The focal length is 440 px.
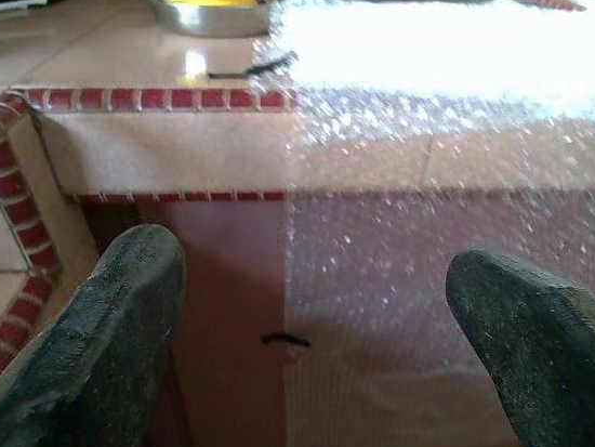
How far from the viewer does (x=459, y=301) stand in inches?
3.95

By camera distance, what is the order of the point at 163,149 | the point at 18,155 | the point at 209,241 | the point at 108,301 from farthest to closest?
the point at 209,241
the point at 163,149
the point at 18,155
the point at 108,301

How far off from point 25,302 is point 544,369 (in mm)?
345

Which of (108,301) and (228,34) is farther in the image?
(228,34)

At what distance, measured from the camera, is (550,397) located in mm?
68

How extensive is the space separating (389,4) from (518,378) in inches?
16.63

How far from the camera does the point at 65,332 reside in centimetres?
6.2

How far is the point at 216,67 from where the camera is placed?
36.5 cm

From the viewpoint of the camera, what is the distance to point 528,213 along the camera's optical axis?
0.38 meters

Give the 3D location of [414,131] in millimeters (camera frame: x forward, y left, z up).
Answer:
(321, -86, 68)

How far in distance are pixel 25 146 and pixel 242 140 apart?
0.16m

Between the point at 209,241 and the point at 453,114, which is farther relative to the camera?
the point at 209,241

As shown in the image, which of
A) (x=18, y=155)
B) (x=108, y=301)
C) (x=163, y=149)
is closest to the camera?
(x=108, y=301)

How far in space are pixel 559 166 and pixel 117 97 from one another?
1.134 feet

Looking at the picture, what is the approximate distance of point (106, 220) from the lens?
40.1 centimetres

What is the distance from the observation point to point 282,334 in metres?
0.52

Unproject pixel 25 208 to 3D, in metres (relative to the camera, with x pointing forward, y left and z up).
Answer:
(0.324, 0.204, 0.011)

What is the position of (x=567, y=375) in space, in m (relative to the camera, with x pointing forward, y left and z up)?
(0.064, -0.040, -0.023)

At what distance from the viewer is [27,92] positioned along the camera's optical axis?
327 mm

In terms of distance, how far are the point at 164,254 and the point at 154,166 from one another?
28.8cm

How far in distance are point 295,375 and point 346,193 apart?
31.6 centimetres

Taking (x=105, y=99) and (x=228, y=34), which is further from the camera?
(x=228, y=34)

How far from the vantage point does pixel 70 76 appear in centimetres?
35.3
